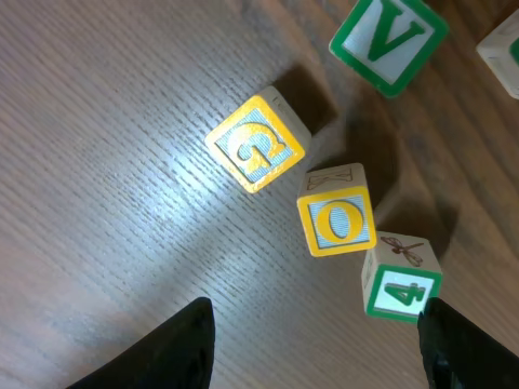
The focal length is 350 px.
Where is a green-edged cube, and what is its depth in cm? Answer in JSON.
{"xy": [401, 270], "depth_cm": 15.6}
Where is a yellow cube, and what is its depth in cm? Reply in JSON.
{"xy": [260, 141], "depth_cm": 13.7}
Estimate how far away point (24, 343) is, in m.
0.235
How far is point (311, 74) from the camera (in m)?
0.154
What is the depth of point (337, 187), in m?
0.144
